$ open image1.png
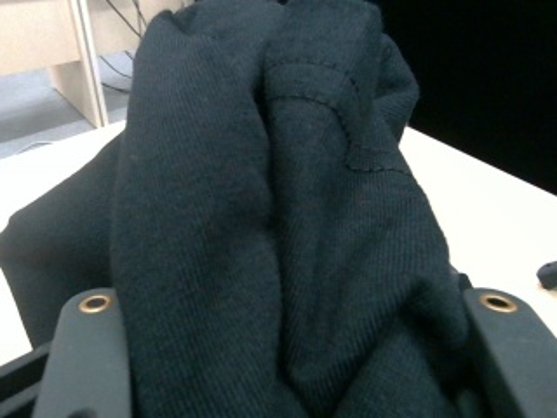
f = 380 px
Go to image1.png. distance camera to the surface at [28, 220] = 0.110 meters
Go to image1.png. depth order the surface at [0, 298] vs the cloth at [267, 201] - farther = The surface at [0, 298]
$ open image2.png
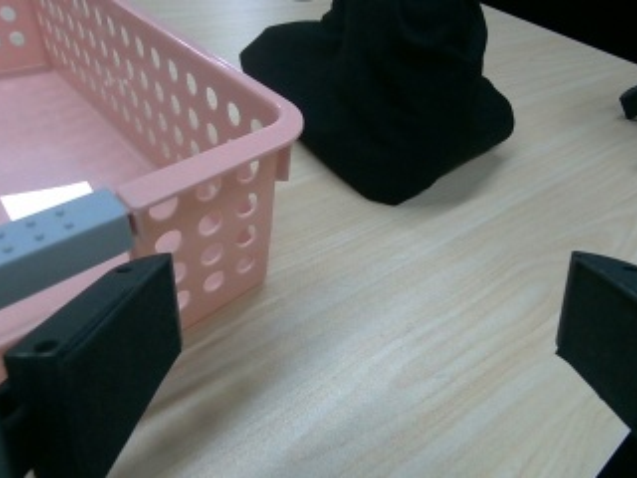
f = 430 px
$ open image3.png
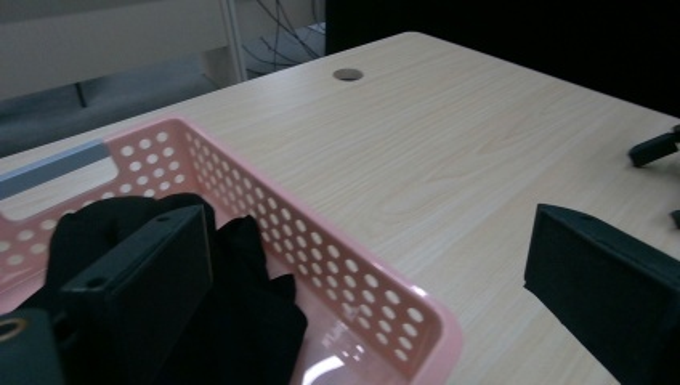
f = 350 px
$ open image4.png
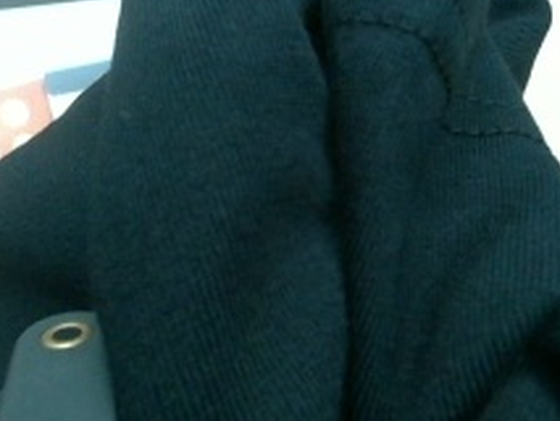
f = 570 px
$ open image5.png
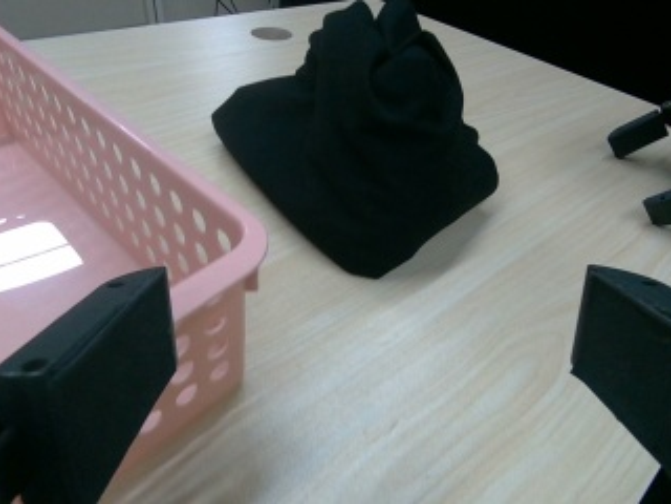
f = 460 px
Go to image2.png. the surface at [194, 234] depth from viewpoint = 0.141 meters
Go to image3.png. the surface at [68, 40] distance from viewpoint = 1.342 meters
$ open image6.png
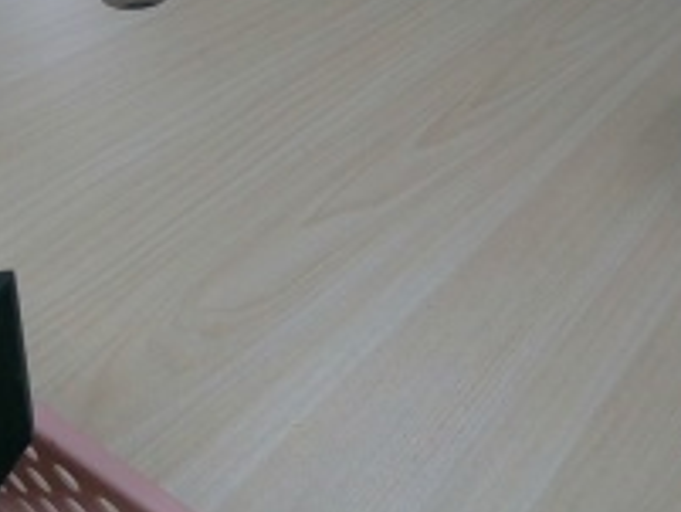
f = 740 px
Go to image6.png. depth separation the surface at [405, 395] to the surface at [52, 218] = 0.067 meters
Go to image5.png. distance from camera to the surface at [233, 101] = 0.316 meters
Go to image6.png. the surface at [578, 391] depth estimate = 0.284 meters
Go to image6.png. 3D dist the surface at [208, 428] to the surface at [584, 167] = 0.235 meters
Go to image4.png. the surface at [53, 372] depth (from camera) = 0.069 meters
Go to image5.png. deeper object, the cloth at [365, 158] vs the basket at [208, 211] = The cloth
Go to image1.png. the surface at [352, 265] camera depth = 0.066 meters
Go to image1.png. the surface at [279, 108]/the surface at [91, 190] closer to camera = The surface at [279, 108]
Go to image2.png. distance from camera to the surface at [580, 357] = 0.086 meters
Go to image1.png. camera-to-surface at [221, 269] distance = 0.060 meters
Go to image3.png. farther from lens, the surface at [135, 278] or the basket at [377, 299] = The basket at [377, 299]
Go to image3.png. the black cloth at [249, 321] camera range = 0.213 meters
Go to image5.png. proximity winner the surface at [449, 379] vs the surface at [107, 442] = The surface at [107, 442]
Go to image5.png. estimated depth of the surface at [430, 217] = 0.241 meters
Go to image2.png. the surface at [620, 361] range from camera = 0.074 meters
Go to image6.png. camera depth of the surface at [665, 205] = 0.365 meters
